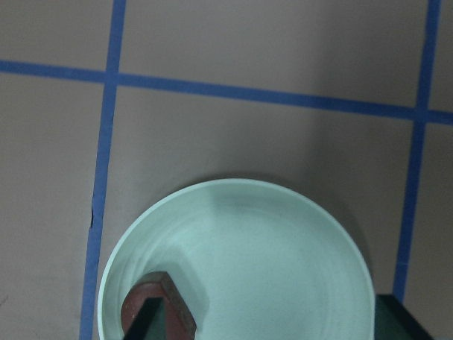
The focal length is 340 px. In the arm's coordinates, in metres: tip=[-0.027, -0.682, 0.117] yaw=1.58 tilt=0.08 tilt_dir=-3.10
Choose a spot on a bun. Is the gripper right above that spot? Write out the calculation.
Bun: pixel (179, 325)
Where the gripper would land: (256, 250)
Offset right in the picture ≈ -0.055 m
Offset up in the picture ≈ -0.044 m
Picture right, in the arm's axes = (cos(yaw), sin(yaw)) = (cos(1.58), sin(1.58)) = (-0.009, 1.000)
Picture up, in the arm's axes = (-sin(yaw), cos(yaw)) = (-1.000, -0.009)
Move = offset right × picture right + offset up × picture up = -0.055 × (-0.009, 1.000) + (-0.044) × (-1.000, -0.009) = (0.044, -0.055) m
Goal = tip + move = (-0.027, -0.682) + (0.044, -0.055) = (0.017, -0.737) m
Distance to move = √(0.044² + (-0.055)²) = 0.070 m
Lined up (within 0.02 m)? 0.070 ≥ 0.02, so no
